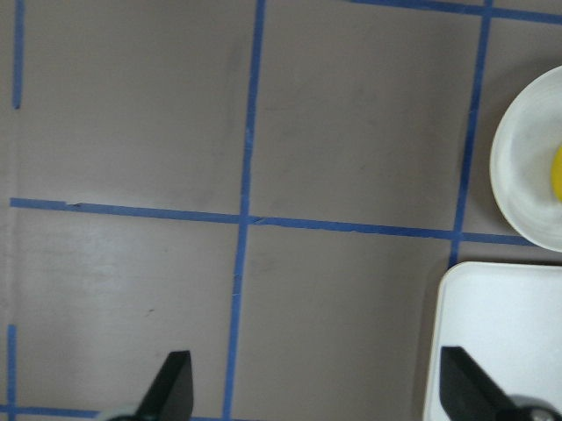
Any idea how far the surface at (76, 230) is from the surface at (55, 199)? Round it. Measured point to point, the surface at (76, 230) and the surface at (55, 199) are 4 cm apart.
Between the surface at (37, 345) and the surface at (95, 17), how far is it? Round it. Measured in 3D, the distance from the surface at (95, 17) to the surface at (37, 345) is 36 cm.
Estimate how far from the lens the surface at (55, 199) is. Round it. The camera is separated from the surface at (55, 199) by 44 cm.
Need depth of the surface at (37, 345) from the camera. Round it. From the viewpoint of this photo, the surface at (37, 345) is 46 cm away.
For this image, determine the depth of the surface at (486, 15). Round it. The surface at (486, 15) lies at roughly 43 cm from the camera.
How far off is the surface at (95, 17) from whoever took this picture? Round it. The surface at (95, 17) lies at roughly 42 cm from the camera.
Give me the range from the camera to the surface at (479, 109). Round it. The surface at (479, 109) lies at roughly 44 cm from the camera.
